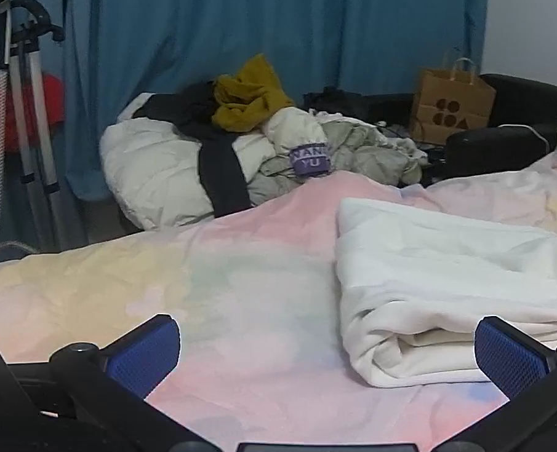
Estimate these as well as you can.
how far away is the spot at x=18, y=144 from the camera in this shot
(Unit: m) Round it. Approx. 1.39 m
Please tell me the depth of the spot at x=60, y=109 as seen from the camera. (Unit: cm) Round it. Approx. 147 cm
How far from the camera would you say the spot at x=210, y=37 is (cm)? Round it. Approx. 159 cm
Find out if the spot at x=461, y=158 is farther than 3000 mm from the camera No
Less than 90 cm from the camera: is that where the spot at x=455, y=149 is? No
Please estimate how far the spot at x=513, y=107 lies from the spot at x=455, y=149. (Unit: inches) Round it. Approx. 24 in
